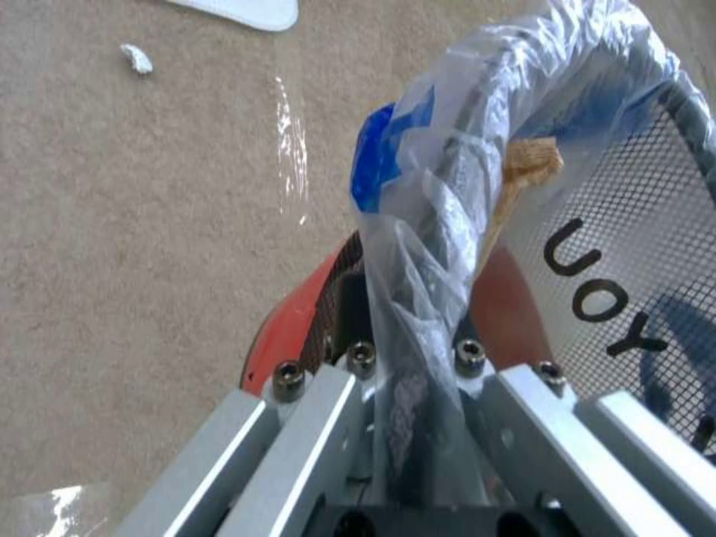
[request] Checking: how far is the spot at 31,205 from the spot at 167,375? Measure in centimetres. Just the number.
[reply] 18.6
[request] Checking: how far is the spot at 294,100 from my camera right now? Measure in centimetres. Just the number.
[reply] 53.7
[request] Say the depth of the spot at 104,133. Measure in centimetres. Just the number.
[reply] 41.1
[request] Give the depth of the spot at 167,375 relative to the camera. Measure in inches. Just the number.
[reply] 14.8
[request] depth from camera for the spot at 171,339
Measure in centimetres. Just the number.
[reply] 38.7
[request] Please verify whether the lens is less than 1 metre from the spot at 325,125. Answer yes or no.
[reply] yes
